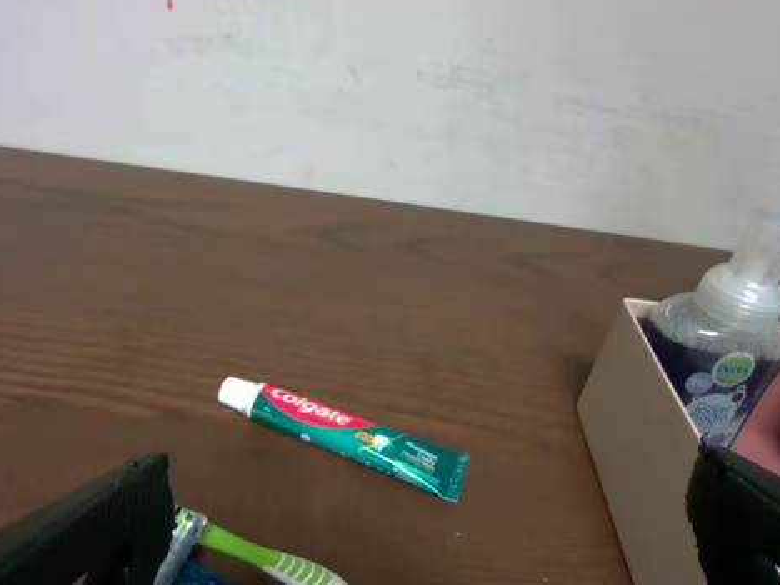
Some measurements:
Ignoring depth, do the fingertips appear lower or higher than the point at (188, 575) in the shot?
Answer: In the shot, the fingertips appear higher than the point at (188, 575).
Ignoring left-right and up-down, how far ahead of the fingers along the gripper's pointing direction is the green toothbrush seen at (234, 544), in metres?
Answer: 0.096 m.
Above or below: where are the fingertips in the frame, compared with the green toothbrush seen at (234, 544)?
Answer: In the frame, the fingertips are above the green toothbrush seen at (234, 544).
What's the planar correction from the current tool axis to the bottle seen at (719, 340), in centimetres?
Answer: It's 15.8 cm right and 7.9 cm down in the gripper's frame.
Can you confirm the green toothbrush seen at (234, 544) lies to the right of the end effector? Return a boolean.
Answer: false
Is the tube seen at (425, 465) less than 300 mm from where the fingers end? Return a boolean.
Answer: true
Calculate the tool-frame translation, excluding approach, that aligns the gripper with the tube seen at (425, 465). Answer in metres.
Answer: Aligning the claw with the tube seen at (425, 465) in the tool frame takes 0.003 m right and 0.147 m down.
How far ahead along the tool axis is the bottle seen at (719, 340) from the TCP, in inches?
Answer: 6.8 in along the approach axis.
